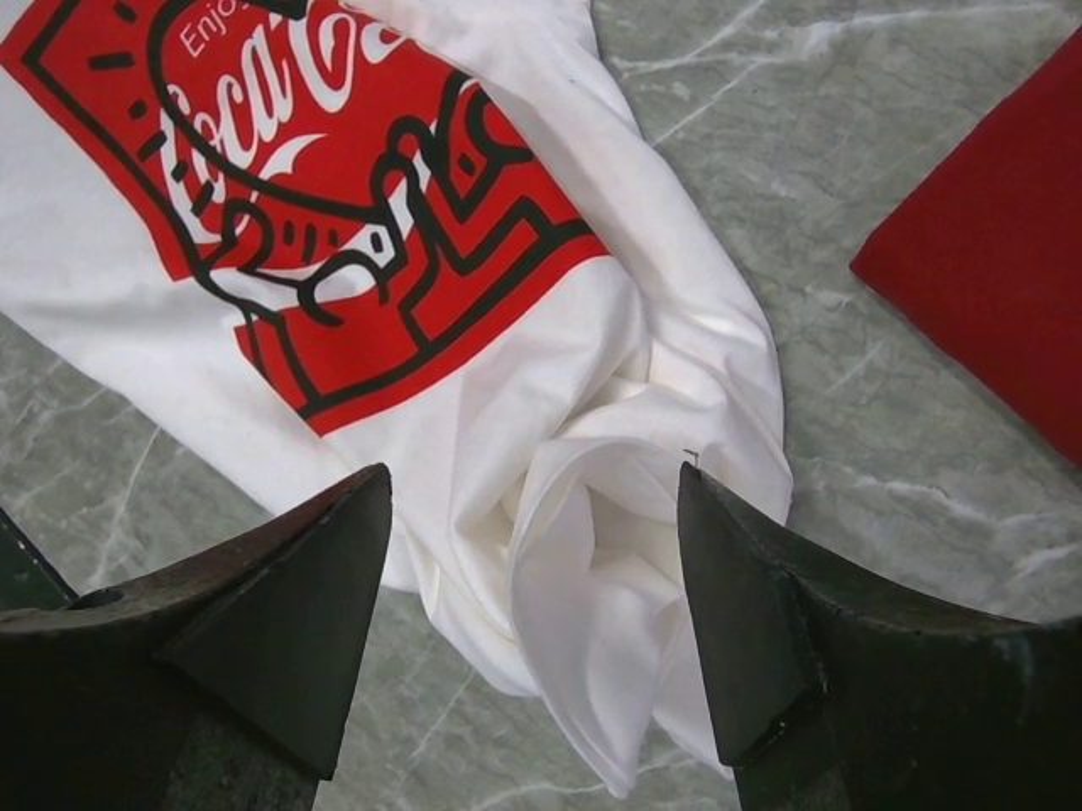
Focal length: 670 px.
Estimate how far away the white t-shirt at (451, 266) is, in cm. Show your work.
Actual size ≈ 25.3 cm
Endpoints: (264, 504), (605, 71)
Size in the image = √((605 − 264)² + (504 − 71)²) = 551 px
Distance from the camera = focal length × actual size / size in the image = 670 × 25.3 / 551 = 30.8 cm
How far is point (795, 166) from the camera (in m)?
0.263
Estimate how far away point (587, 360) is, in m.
0.237
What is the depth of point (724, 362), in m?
0.251
